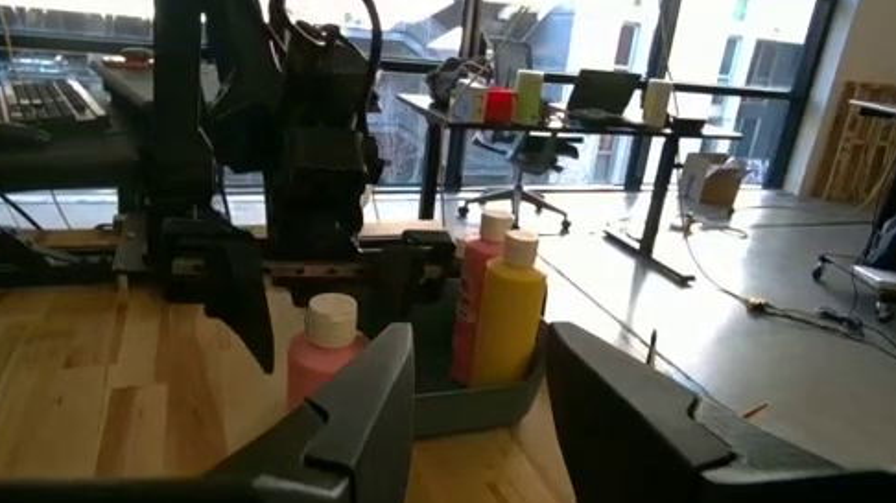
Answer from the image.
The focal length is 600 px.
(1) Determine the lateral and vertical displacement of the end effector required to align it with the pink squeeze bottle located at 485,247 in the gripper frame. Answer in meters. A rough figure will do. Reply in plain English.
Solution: You'd move 0.03 m right and 0.13 m down.
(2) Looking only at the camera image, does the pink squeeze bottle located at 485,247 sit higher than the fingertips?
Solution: Yes.
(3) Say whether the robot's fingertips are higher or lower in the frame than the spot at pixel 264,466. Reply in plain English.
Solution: The robot's fingertips are higher in the frame.
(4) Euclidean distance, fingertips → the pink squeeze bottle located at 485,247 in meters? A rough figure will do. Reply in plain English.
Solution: Something like 0.40 m.
